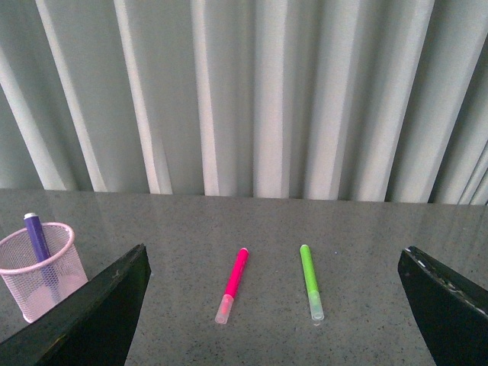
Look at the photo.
Along the gripper's pointing direction, the green marker at (313, 289) lies ahead of the fingertips by 21.2 centimeters.
Projected onto the approach axis, the distance from the fingertips to the pink pen at (232, 285) comes to 22.1 centimeters.
To bring the tool in line with the green marker at (313, 289), nudge it right.
For the fingers to line up with the pink pen at (232, 285), the hand should shift 2.5 centimeters left.
